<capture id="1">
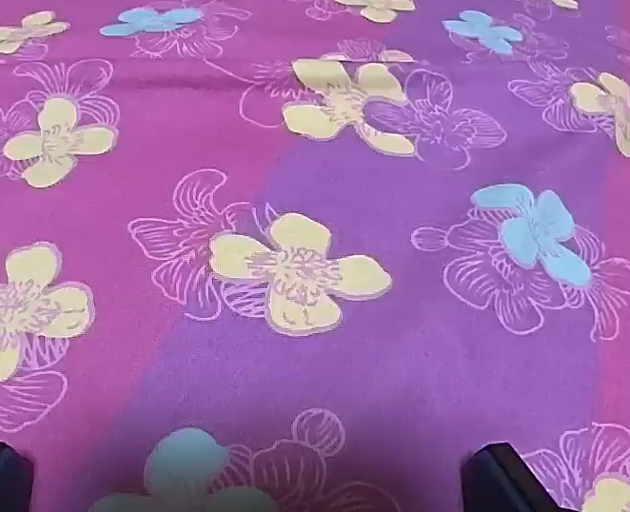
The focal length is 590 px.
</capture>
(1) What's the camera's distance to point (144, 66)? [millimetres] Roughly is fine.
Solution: Looks like 204 millimetres.
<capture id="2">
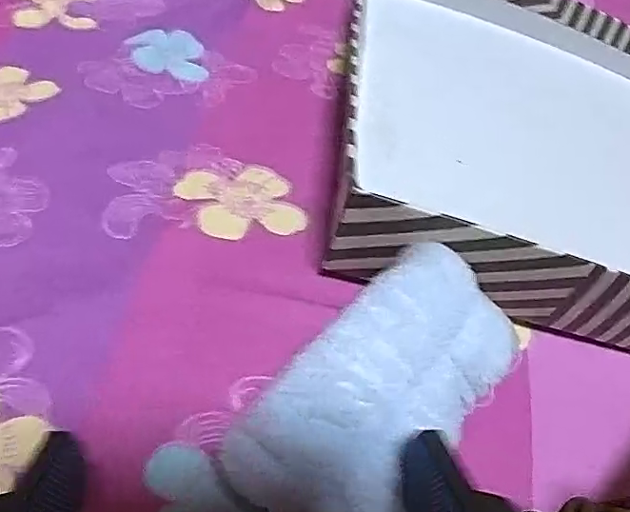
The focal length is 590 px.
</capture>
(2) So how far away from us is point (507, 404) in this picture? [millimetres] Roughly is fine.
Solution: Somewhere near 172 millimetres.
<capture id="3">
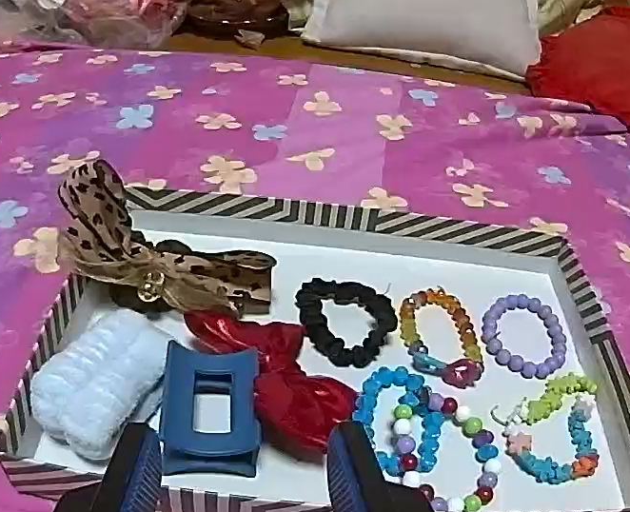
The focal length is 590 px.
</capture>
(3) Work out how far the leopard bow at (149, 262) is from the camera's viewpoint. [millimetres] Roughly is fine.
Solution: That's 330 millimetres.
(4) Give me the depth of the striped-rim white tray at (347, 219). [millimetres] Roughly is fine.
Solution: Close to 408 millimetres.
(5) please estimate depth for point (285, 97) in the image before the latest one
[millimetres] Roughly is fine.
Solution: Approximately 240 millimetres.
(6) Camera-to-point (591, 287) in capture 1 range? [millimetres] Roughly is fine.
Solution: About 156 millimetres.
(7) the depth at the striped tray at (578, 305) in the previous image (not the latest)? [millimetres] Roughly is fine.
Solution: It's 175 millimetres away.
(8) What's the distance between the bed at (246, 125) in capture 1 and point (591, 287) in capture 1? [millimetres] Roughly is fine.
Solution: It comes to 117 millimetres.
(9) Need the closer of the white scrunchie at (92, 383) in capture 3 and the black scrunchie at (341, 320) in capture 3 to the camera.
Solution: The white scrunchie is closest.
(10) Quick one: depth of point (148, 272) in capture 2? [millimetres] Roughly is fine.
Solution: Roughly 172 millimetres.
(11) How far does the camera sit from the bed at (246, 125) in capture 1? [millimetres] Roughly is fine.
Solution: Depth: 185 millimetres.
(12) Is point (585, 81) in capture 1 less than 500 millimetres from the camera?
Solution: yes
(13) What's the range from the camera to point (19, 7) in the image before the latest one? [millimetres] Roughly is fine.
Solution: 252 millimetres from the camera.
